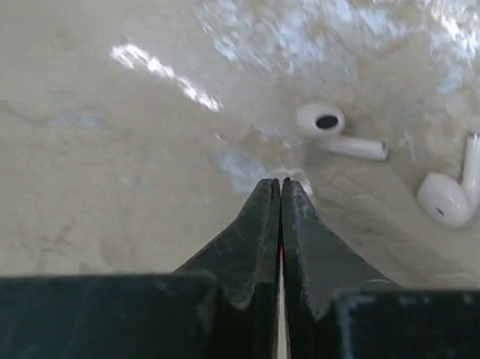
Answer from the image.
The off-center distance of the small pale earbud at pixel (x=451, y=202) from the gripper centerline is 52 mm to the right.
